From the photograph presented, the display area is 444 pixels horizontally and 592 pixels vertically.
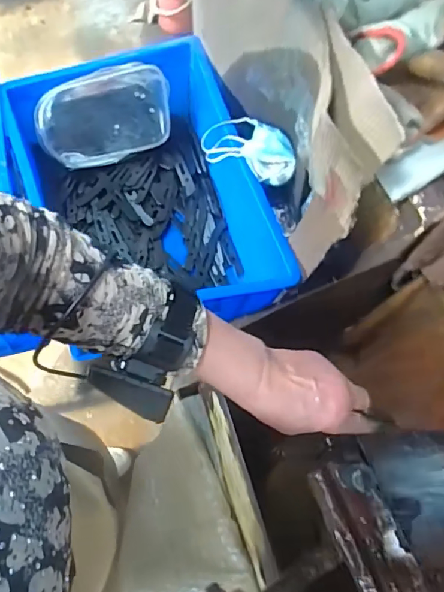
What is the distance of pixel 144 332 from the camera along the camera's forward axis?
33.1 centimetres

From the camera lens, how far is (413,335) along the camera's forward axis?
0.53 m

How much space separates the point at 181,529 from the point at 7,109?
0.65 metres

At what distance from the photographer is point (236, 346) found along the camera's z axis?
0.37 meters

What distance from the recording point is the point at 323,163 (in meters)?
0.53

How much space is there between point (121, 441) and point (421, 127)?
3.258 ft

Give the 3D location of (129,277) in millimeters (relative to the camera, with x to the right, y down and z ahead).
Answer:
(-71, -7, 328)

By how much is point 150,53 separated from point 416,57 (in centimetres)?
40.4

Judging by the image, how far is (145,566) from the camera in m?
0.50

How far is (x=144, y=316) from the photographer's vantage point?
0.33 metres

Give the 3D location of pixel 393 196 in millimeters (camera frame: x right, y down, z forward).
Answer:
(161, -86, 534)

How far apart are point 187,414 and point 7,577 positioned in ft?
1.27

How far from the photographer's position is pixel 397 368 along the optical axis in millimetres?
573

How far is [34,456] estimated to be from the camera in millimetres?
189

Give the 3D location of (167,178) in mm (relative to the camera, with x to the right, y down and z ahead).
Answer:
(-104, -173, 798)

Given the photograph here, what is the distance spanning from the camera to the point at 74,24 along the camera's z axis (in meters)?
1.87
